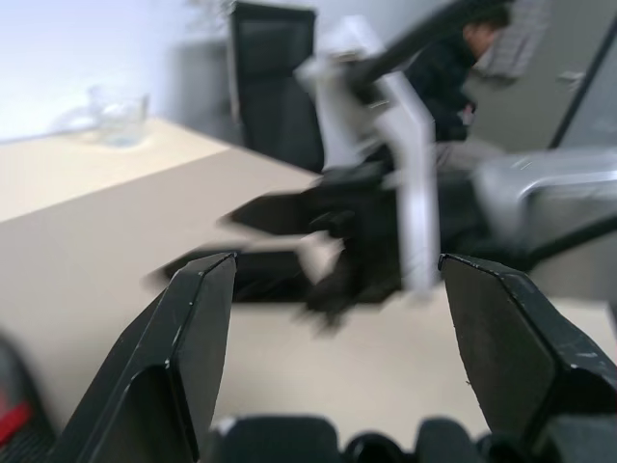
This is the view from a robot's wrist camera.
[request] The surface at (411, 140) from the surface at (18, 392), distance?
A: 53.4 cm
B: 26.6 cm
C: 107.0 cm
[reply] B
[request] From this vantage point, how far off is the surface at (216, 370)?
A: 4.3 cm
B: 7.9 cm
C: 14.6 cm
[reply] B
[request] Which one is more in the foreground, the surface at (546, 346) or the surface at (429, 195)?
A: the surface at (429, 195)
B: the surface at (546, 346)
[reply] B
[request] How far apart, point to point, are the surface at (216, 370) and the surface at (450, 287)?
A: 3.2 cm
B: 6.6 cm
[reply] B
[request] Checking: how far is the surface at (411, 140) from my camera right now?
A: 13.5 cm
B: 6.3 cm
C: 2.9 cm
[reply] A
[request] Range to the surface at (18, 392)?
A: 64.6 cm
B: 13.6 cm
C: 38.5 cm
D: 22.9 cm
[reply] D
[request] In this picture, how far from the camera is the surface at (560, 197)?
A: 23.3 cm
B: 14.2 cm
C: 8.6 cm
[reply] B
